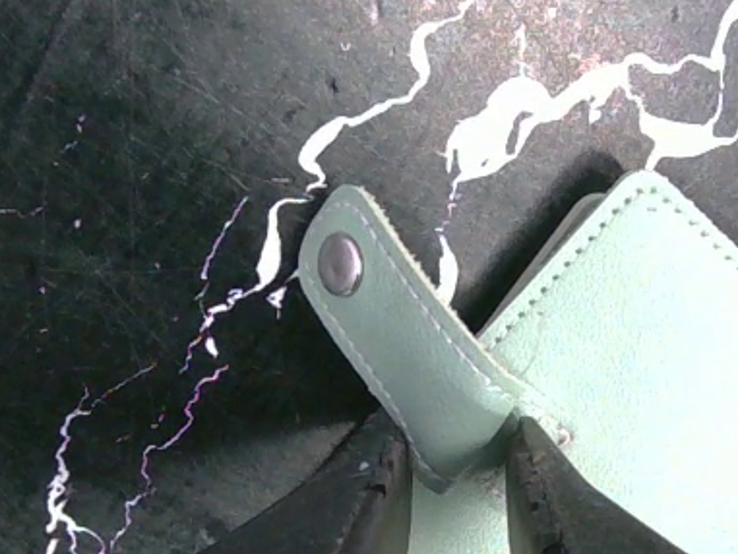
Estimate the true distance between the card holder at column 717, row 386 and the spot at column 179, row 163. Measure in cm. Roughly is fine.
10 cm
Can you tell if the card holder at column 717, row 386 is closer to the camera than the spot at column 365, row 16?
Nope
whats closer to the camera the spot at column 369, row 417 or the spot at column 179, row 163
The spot at column 179, row 163
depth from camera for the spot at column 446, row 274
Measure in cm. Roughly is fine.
15 cm
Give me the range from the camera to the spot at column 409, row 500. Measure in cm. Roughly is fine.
15 cm
